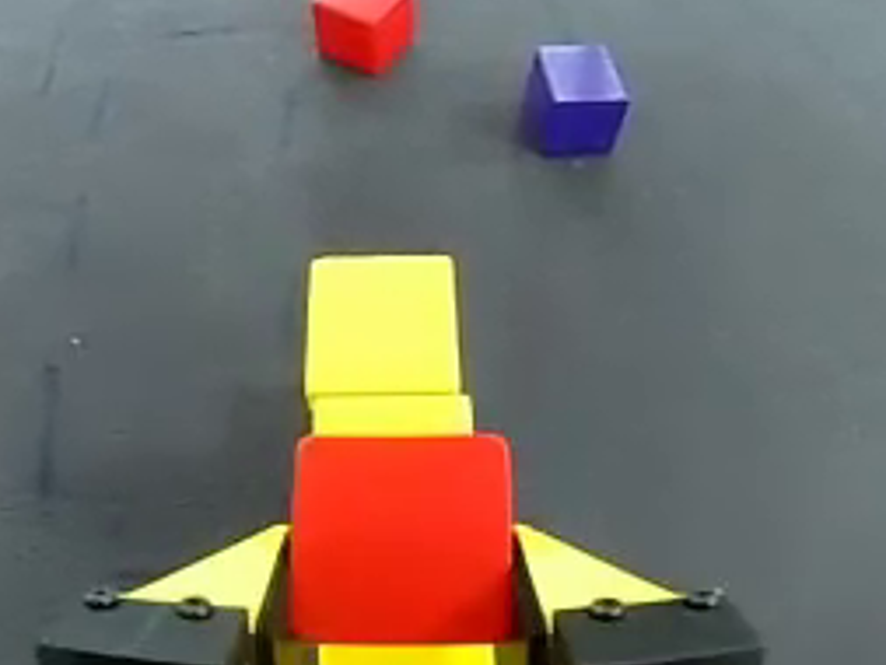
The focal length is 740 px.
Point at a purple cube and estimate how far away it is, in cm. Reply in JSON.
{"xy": [579, 103], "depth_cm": 26.1}
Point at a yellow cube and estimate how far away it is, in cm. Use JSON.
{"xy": [383, 313], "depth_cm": 14.9}
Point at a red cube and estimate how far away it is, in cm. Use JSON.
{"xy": [369, 12], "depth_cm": 28.5}
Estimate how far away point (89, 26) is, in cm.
33.0
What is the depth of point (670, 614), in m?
0.080
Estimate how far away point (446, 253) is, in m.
0.262
